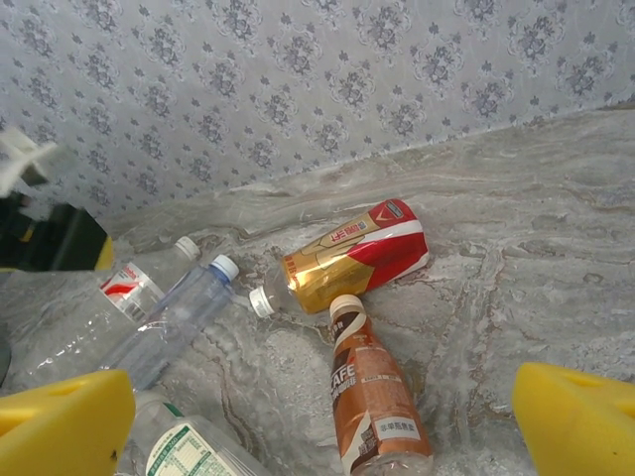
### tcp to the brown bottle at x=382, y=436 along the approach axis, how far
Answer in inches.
3.7 inches.

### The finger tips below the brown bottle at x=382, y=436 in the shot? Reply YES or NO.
NO.

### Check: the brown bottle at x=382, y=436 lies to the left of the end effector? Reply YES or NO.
NO.

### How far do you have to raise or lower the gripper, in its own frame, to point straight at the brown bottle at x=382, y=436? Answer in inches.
Down: 5.6 inches.

